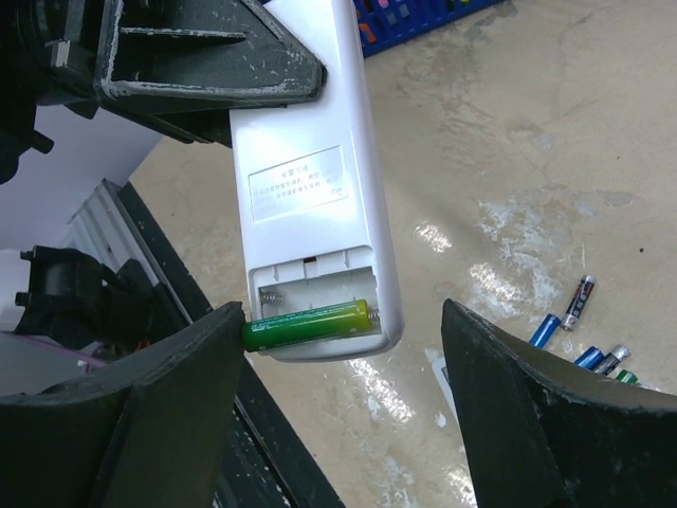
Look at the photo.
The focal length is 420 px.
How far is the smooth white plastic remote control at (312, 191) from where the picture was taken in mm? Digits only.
139
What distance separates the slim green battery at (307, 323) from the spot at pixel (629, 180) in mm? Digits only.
311
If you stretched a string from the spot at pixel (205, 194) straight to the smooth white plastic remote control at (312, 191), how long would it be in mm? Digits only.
450
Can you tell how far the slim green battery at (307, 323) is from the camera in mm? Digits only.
134
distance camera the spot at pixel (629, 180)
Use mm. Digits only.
321
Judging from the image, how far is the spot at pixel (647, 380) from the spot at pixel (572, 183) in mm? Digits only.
158
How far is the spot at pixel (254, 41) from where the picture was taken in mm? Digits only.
143
